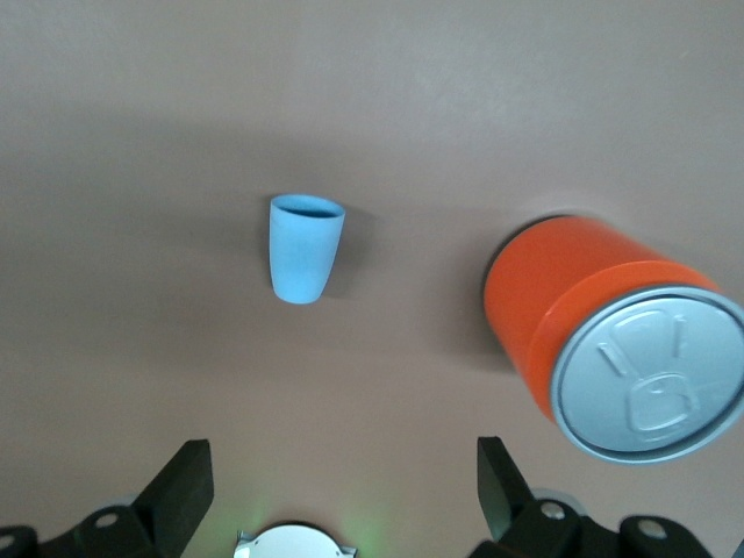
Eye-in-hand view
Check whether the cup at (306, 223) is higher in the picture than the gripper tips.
Yes.
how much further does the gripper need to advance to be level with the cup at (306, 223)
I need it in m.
Around 0.301 m forward.
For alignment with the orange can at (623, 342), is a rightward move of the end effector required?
Yes
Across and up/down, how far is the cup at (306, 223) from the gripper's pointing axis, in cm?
Shift 5.5 cm to the left and 8.3 cm up.
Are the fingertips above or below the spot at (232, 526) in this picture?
The fingertips appear above the spot at (232, 526) in the picture.
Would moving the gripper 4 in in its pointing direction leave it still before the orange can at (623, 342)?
Yes
